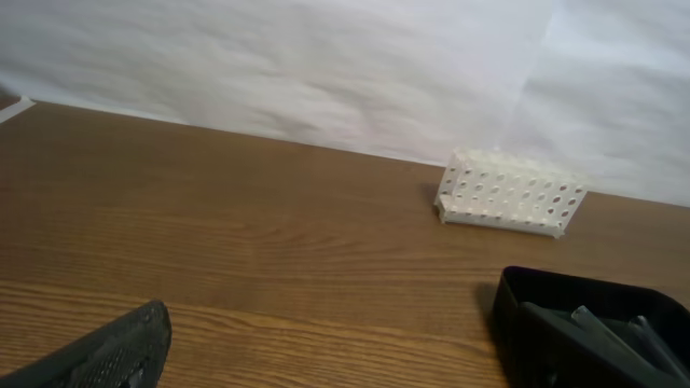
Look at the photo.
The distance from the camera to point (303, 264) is 36.9 centimetres.
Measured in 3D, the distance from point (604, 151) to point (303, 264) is 59.6 centimetres.
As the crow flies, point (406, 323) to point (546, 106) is 47.8 centimetres.
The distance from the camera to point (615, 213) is 59.4 centimetres.
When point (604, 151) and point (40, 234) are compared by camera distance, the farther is point (604, 151).
